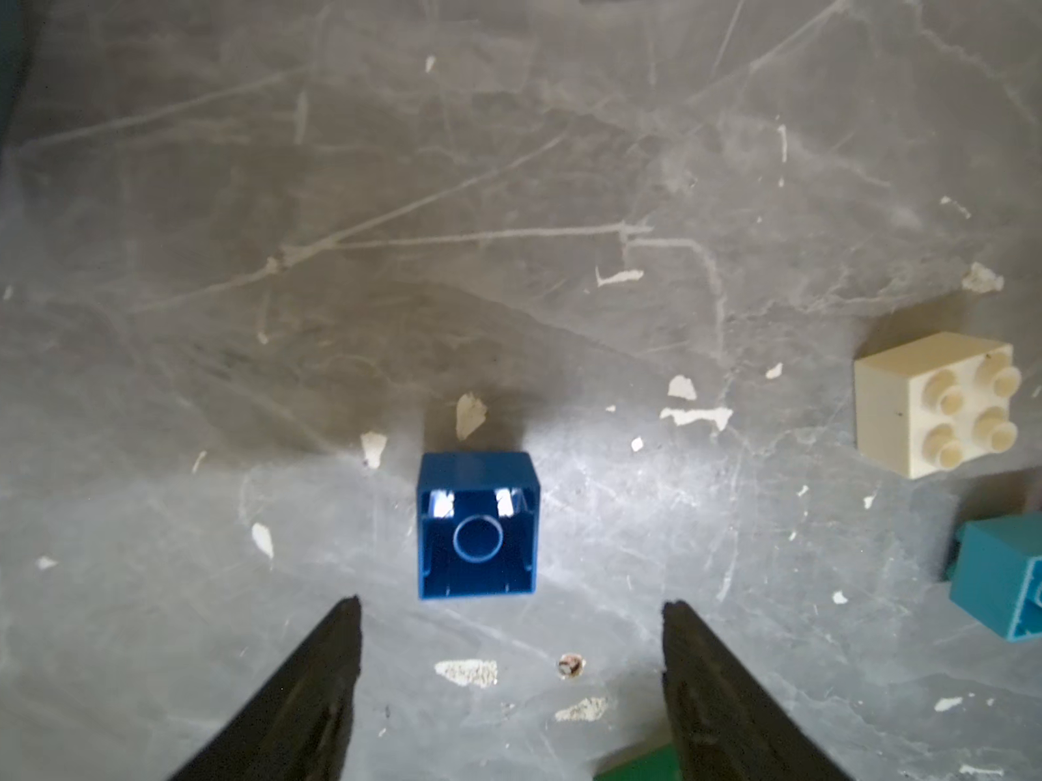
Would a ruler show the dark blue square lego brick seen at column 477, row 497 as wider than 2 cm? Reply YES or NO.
YES
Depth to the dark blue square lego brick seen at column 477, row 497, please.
11.3 cm
